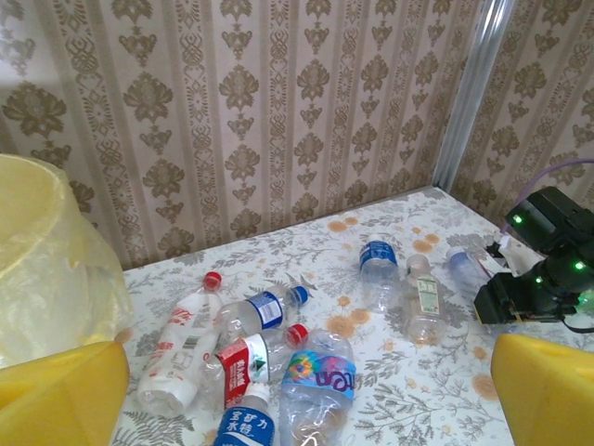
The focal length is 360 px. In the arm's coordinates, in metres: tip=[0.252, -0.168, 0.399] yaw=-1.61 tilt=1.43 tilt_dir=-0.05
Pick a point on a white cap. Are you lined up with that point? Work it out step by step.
White cap: pixel (256, 389)
Where the gripper would land if lowered vertically: below the image
Error right in the image ≈ -0.039 m
Error up in the image ≈ 0.190 m
Image right, in the arm's axes = (cos(yaw), sin(yaw)) = (cos(-1.61), sin(-1.61)) = (-0.039, -0.999)
Image up, in the arm's axes = (-sin(yaw), cos(yaw)) = (0.999, -0.039)
Move = error right · image right + error up · image up = -0.039 · (-0.039, -0.999) + 0.190 · (0.999, -0.039) = (0.191, 0.032) m
Goal = tip + move = (0.252, -0.168) + (0.191, 0.032) = (0.443, -0.136) m
Distance to move = √(0.191² + 0.032²) = 0.194 m
Lined up (within 0.02 m)? 0.194 ≥ 0.02, so no
